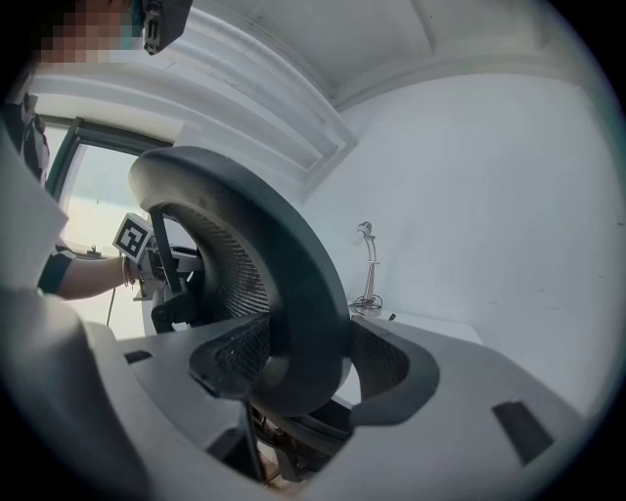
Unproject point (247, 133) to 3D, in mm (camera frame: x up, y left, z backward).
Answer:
(848, 498, -898)

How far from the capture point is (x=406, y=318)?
56.7cm

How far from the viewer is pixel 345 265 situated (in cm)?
90.7

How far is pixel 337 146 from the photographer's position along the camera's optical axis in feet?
3.585

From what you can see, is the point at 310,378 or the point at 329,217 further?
the point at 329,217

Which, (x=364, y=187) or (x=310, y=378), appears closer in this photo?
(x=310, y=378)

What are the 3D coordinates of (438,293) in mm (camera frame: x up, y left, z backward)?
(-215, -569, -540)

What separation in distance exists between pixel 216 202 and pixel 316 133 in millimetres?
1197

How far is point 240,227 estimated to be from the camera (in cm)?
7.1

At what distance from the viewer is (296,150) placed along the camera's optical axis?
1.153 metres

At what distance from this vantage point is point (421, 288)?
0.599 meters

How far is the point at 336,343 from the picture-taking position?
8.0 cm

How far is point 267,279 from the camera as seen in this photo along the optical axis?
81mm

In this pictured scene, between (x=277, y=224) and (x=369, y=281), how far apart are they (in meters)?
0.679

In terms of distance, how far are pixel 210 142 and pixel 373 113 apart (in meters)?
1.219

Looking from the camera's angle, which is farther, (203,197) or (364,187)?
(364,187)

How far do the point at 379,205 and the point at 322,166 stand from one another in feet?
2.203
